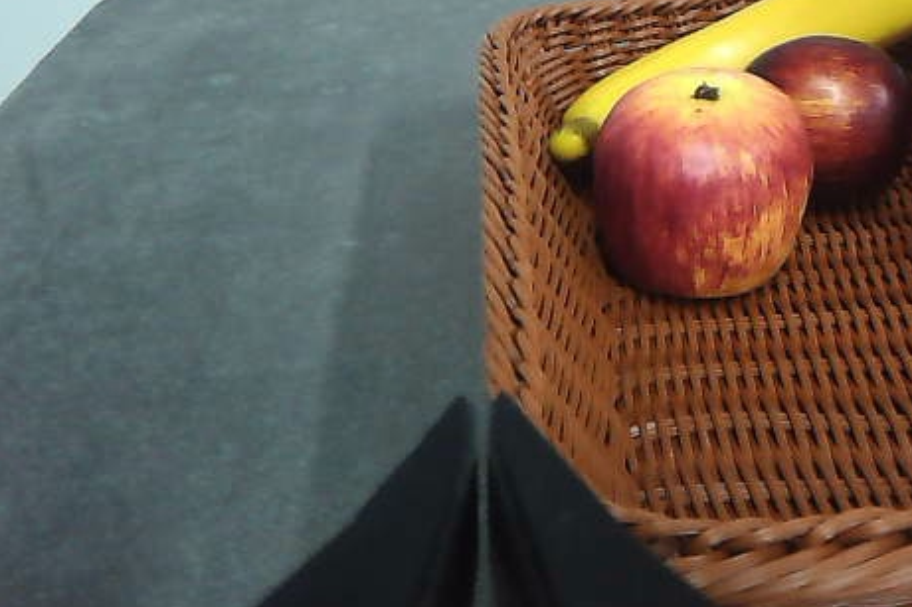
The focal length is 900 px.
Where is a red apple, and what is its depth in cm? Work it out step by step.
Position in the image: (703, 155)
Endpoints: (703, 70), (703, 295)
Apparent span = 295 - 70 = 225 px
Real span ≈ 7.3 cm
Distance = focal length * real span / apparent span = 900 * 7.3 / 225 = 29.2 cm
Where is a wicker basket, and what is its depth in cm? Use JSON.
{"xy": [867, 432], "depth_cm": 25.2}
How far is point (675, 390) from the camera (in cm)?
27.2
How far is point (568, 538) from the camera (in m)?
0.084
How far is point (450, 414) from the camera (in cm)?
11.5
